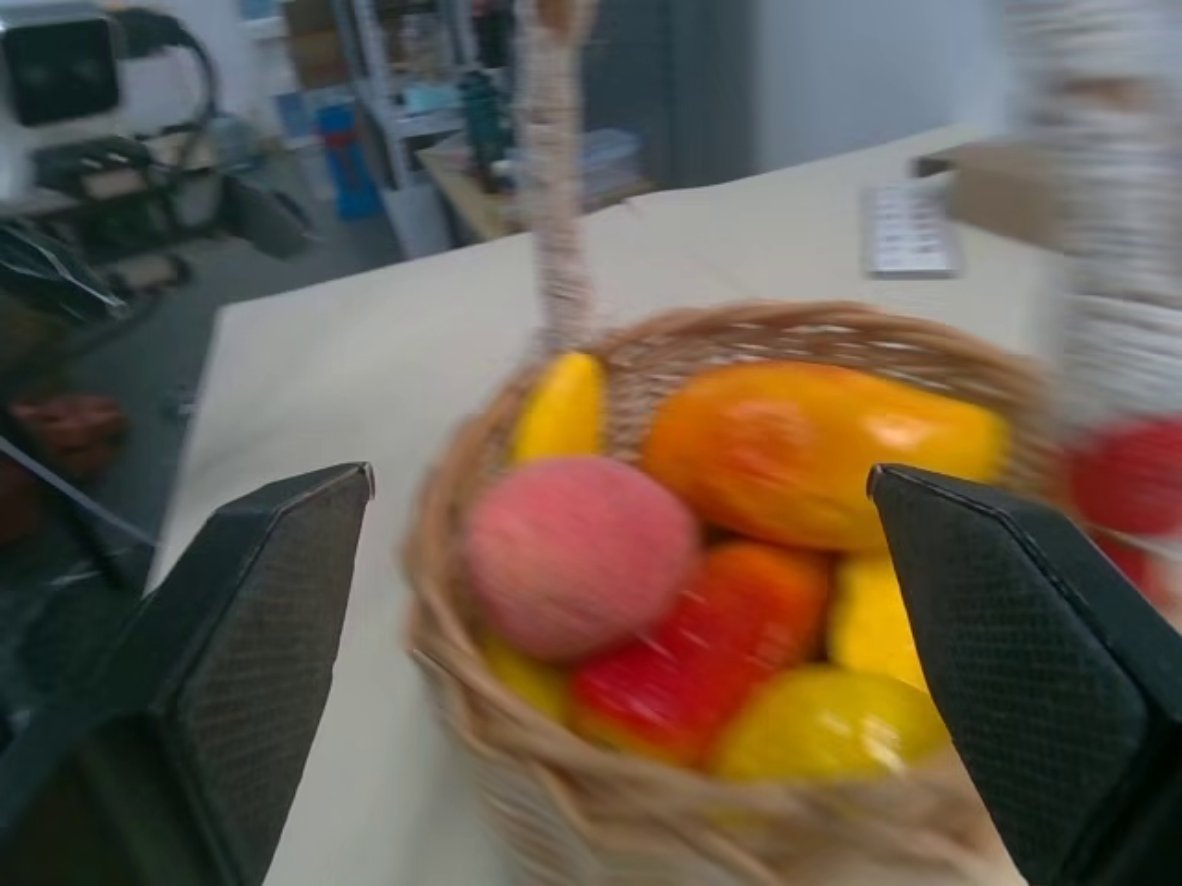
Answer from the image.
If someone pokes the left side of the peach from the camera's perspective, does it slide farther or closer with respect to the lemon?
closer

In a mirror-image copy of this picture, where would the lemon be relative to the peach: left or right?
left

